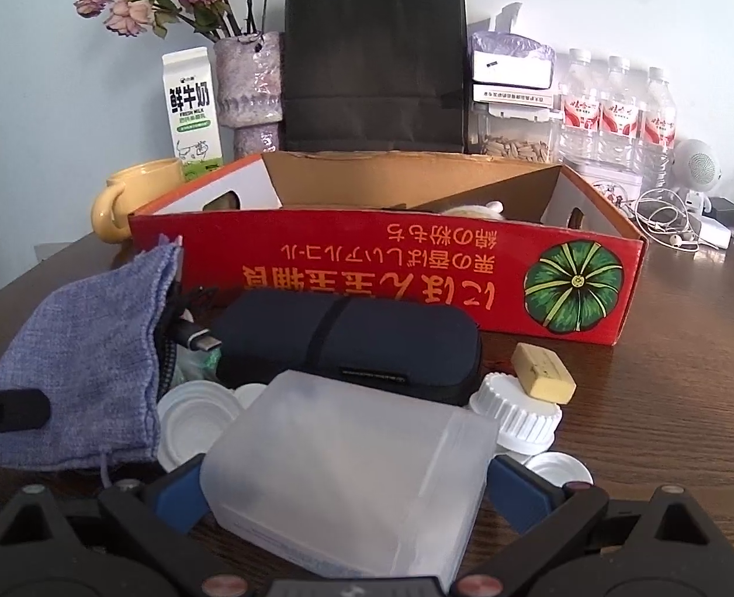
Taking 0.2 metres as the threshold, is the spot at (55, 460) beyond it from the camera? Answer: No.
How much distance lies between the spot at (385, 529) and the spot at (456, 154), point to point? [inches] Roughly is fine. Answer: About 15 inches.
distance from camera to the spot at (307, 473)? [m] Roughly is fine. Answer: About 0.11 metres.
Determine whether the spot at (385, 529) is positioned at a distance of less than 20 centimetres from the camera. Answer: Yes.
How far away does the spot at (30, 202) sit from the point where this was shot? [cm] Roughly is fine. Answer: About 98 centimetres.
